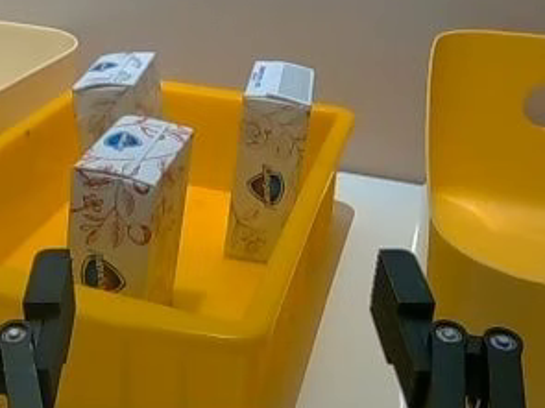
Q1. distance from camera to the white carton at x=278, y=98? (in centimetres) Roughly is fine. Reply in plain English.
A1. The white carton at x=278, y=98 lies at roughly 37 cm from the camera.

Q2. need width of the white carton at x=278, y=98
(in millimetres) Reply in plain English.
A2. The estimated width of the white carton at x=278, y=98 is 33 mm.

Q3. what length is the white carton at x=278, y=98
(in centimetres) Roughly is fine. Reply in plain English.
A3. Based on the photo, the length of the white carton at x=278, y=98 is estimated at 11 cm.

